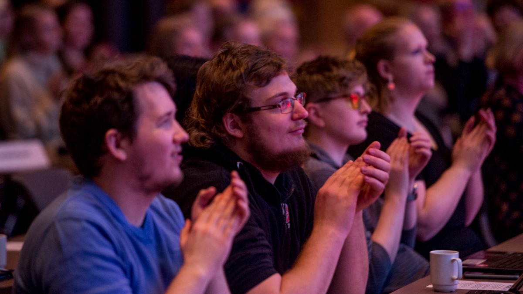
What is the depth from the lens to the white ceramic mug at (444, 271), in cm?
399.1
